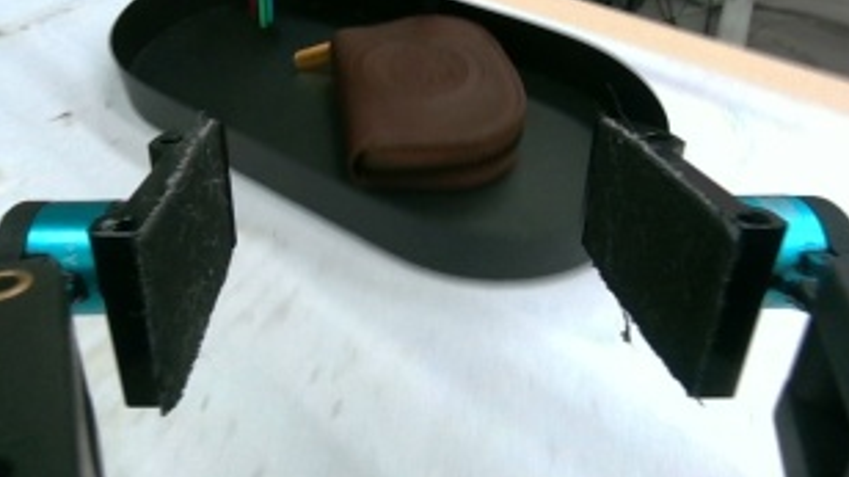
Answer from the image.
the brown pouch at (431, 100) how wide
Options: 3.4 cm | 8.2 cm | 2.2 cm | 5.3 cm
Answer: 8.2 cm
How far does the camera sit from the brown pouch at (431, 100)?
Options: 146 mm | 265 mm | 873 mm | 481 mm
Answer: 265 mm
